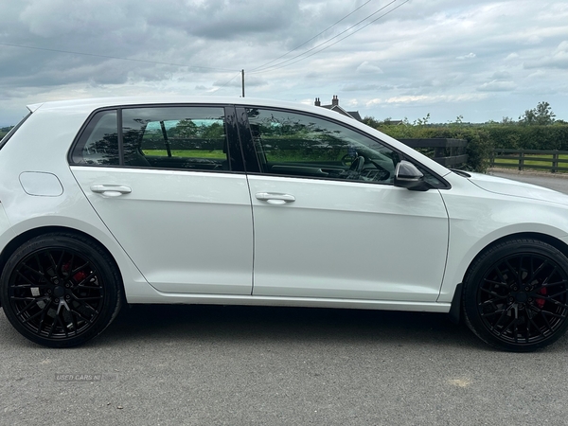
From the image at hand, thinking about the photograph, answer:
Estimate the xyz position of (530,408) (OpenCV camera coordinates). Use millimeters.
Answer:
(1394, 1105, 2971)

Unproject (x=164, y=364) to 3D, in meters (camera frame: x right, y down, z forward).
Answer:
(-0.80, 1.01, 3.51)

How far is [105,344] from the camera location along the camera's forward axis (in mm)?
3848

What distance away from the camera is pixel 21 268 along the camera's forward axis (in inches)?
143

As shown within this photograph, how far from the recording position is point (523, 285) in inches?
144

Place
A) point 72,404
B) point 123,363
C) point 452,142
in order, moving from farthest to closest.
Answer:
point 452,142 > point 123,363 > point 72,404

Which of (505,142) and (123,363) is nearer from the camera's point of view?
(123,363)

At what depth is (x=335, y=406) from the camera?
297 cm

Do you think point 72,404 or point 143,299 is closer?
point 72,404

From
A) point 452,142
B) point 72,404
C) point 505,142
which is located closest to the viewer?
point 72,404

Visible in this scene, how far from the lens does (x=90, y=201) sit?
3.60 metres

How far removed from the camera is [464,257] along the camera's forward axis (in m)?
3.63

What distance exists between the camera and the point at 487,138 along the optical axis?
12.6 meters

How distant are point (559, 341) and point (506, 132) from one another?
28.3m

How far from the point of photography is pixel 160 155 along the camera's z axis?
12.4 ft

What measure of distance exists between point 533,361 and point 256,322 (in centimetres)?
206

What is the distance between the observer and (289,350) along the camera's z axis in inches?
147

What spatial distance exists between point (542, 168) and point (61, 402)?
76.9 feet

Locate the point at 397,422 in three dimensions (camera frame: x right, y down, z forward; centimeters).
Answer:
(61, 112, 281)

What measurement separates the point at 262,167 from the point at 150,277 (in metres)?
1.11

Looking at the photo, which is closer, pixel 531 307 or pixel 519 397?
pixel 519 397

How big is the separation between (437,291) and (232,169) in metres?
1.68

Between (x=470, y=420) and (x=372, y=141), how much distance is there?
6.29 feet
